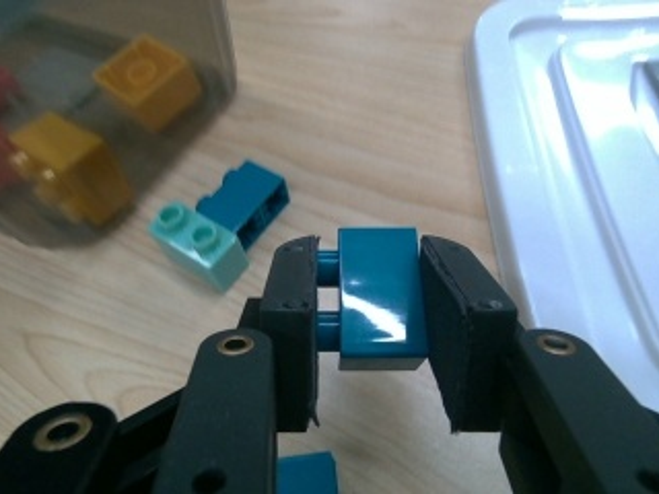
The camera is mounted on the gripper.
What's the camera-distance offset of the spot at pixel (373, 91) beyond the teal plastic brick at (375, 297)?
The spot at pixel (373, 91) is 12.4 centimetres farther back.

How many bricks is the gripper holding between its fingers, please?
The gripper is holding one brick.

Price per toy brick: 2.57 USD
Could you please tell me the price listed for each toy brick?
2.57 USD

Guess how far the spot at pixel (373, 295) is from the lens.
Estimated at 9.3 centimetres.

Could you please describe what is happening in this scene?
A dark two-fingered gripper is holding a blue-teal toy brick above a light wood-grain surface. A few more toy bricks lie on the surface, and a clear container at the upper left has yellow-orange and red pieces in it. A pale, shiny plastic tray or lid sits on the right.

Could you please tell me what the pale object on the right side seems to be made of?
It seems to be made of shiny plastic.

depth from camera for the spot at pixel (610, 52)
Depth: 20.8 centimetres.

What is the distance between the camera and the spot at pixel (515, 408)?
Close to 6.9 centimetres.

